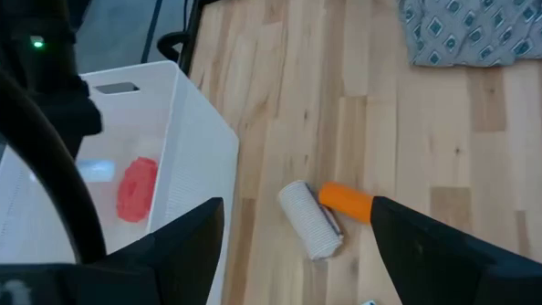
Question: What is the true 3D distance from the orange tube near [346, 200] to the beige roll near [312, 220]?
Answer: 5.5 cm

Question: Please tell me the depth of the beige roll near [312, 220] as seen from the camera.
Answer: 41.1 cm

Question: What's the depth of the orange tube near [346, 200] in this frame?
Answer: 40.7 cm

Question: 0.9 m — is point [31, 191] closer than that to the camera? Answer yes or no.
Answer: Yes

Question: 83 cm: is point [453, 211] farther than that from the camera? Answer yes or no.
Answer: No

